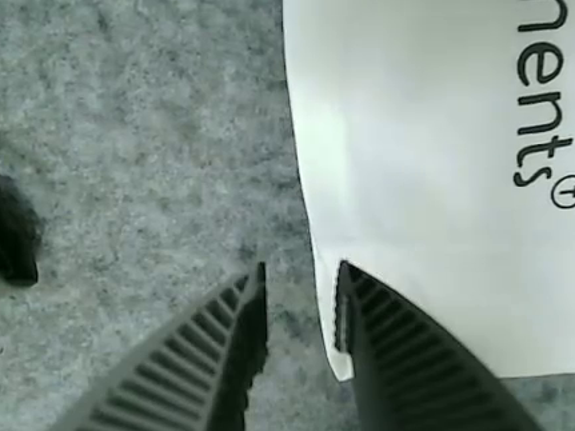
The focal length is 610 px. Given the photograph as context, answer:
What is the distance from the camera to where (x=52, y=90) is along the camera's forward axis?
158 mm

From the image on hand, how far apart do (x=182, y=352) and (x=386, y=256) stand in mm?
86

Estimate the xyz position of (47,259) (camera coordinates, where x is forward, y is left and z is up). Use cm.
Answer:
(18.3, 7.1, -1.3)

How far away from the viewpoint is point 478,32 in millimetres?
151

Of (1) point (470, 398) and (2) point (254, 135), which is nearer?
(1) point (470, 398)

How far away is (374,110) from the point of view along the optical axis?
15.6 cm

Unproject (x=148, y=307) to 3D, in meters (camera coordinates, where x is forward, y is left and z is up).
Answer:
(0.196, 0.044, -0.029)

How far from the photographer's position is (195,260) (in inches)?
7.40

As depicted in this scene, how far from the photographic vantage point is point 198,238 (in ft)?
0.60

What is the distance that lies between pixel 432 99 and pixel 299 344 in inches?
3.68

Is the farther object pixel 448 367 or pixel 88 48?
pixel 88 48

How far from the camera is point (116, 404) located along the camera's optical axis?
0.303ft

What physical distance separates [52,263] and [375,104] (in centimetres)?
10.6

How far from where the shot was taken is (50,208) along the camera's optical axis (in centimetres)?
17.6

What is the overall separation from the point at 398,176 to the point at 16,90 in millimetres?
102

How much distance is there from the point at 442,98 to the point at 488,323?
7.2 cm

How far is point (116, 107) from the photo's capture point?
0.525 ft

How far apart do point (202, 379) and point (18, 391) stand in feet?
0.45

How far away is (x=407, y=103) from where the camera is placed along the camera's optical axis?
0.16 m

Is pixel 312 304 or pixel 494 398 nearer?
pixel 494 398

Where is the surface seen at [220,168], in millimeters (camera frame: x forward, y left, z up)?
(170, 19, 13)
